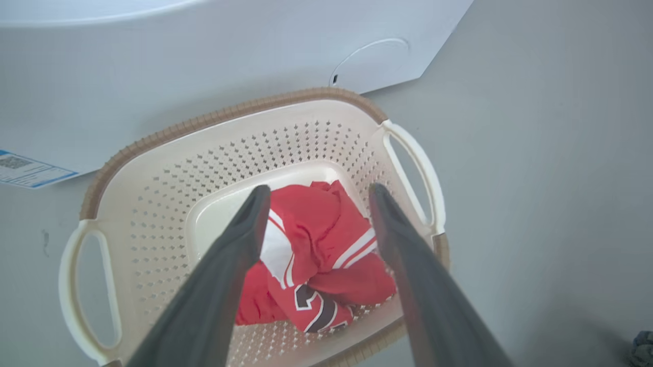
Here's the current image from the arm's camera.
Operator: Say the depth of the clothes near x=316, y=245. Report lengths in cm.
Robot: It's roughly 23.8 centimeters from the lens.
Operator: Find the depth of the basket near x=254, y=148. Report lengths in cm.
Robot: Around 29.8 centimeters.
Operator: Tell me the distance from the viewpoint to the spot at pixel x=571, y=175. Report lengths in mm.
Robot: 399 millimeters.
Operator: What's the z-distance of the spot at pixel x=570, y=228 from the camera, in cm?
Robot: It's about 37.2 centimeters away.
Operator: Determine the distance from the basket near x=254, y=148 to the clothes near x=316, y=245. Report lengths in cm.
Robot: Around 13.7 centimeters, point to point.
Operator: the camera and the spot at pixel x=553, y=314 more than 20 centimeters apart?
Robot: yes
